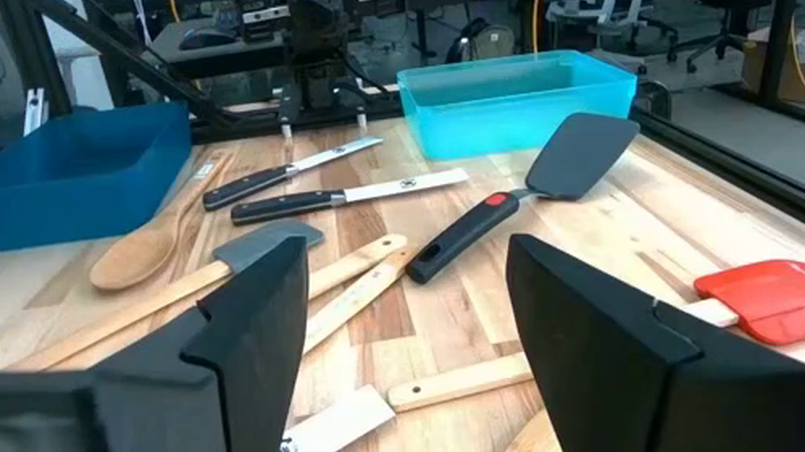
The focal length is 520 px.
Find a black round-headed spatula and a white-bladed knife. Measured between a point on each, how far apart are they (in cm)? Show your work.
Black round-headed spatula: pixel (591, 139), depth ≈ 52.0 cm
White-bladed knife: pixel (276, 207), depth ≈ 51.7 cm
Offset in the image plane ≈ 32.0 cm
Depth offset = 52.0 − 51.7 = 0.3 cm
Distance = √(offset in the image plane² + depth offset²) = √(32.0² + 0.3²) = 32.0 cm
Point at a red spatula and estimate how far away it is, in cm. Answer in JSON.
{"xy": [792, 302], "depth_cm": 31.5}
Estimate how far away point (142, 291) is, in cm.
42.2
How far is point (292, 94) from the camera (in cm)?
79.3
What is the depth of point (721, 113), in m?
2.870
